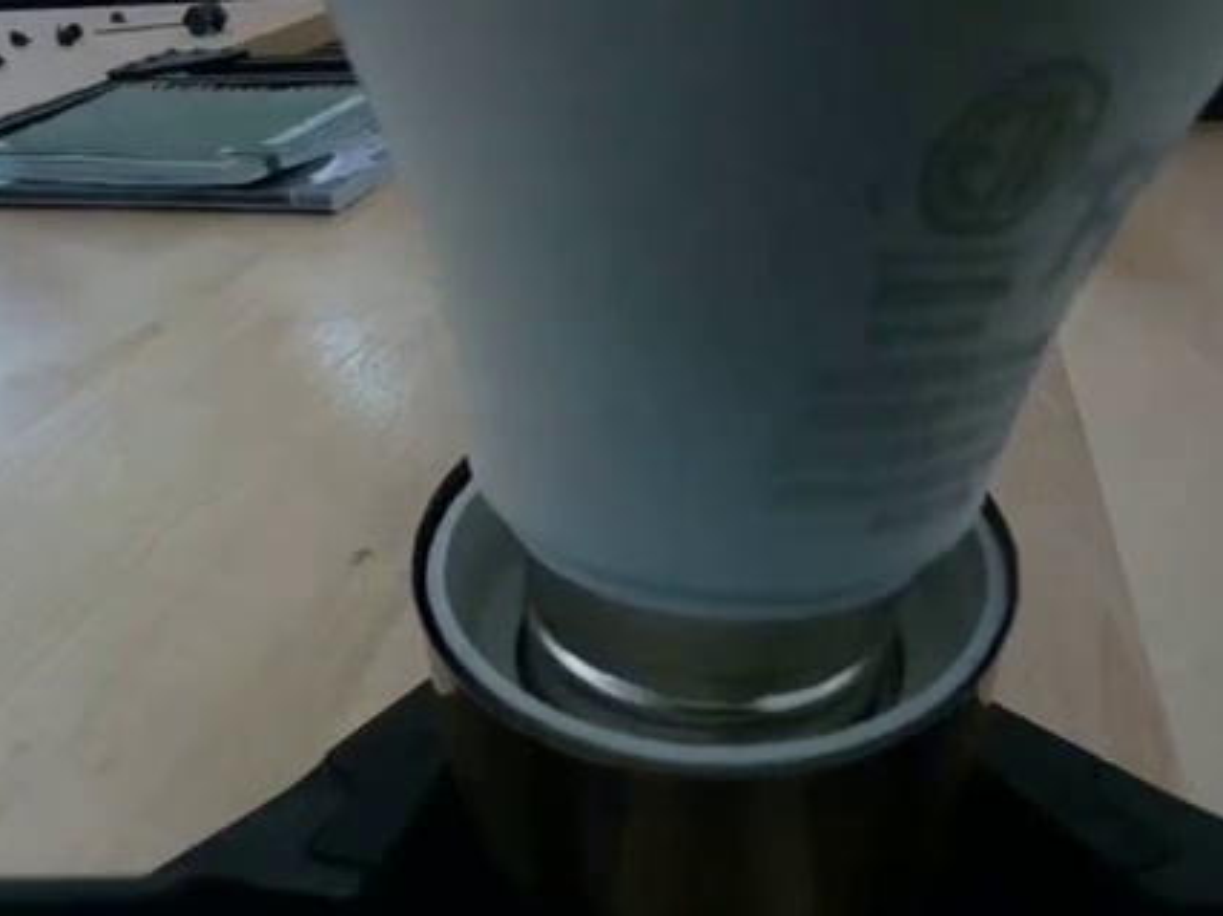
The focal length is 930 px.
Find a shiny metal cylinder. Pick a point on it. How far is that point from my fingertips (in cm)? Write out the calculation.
Where the fingertips would meet: pixel (680, 687), depth ≈ 11.0 cm
Shiny metal cylinder: pixel (719, 862), depth ≈ 6.2 cm
Ahead = object depth - fingertip depth = 6.2 - 11.0 = -4.8 cm
Right of the fingertips ≈ -0.2 cm
Down from the fingertips ≈ 0.3 cm
Straight-line distance = √(ahead² + right² + down²) = √((-4.8)² + (-0.2)² + 0.3²) = 4.8 cm
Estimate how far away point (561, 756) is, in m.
0.060
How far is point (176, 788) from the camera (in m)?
0.144
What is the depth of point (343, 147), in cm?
41.4
